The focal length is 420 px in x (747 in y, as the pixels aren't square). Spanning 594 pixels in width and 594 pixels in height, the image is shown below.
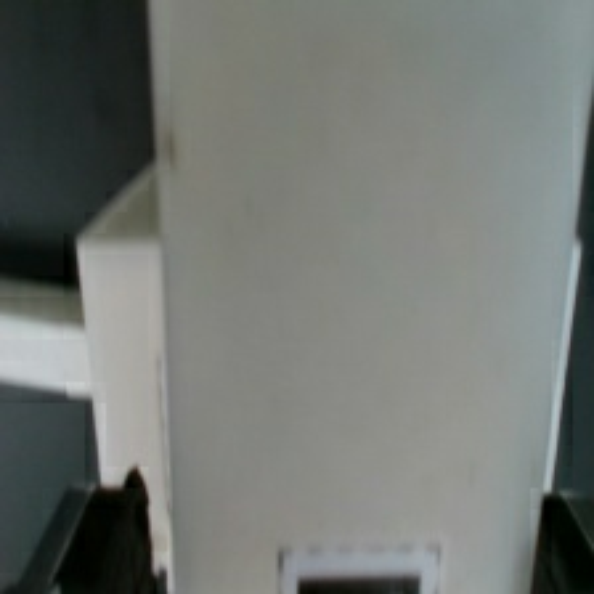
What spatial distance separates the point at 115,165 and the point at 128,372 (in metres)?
0.119

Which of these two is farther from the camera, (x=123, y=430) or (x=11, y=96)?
(x=11, y=96)

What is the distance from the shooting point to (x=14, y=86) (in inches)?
8.83

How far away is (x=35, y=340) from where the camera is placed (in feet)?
0.763

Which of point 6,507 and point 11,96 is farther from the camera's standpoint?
point 6,507

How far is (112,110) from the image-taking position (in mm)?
226

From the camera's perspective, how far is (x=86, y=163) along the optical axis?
23.1 cm

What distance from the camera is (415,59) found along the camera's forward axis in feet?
0.220

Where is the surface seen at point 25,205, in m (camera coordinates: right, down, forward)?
(-0.155, -0.027, 0.236)

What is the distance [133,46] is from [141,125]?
0.023 meters

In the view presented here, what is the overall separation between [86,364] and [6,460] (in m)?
0.078

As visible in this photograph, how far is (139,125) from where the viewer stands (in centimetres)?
22.7

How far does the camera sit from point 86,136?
0.229m

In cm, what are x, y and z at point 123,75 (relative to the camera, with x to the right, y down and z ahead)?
(-9.4, -6.5, 22.3)

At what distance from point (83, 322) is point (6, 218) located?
56 mm

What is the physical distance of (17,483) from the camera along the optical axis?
267 mm

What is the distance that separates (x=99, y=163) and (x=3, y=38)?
0.059m

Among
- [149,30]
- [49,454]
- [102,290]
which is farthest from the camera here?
[49,454]

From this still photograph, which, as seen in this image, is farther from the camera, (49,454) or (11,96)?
(49,454)

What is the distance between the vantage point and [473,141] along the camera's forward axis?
0.225ft

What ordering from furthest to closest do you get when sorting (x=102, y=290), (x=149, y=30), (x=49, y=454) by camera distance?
1. (x=49, y=454)
2. (x=149, y=30)
3. (x=102, y=290)

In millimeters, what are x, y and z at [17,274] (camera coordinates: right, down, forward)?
(-164, -6, 243)

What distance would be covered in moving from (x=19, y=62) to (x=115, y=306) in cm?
14.6
